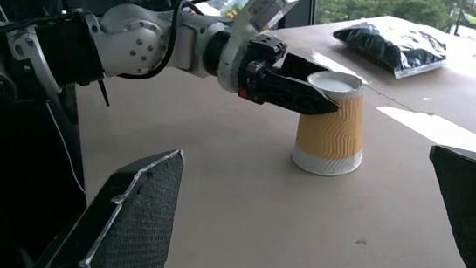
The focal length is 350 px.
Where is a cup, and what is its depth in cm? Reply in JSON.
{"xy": [328, 143], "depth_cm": 31.1}
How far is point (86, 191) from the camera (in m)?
0.302
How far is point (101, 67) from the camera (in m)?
0.315
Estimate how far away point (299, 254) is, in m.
0.252
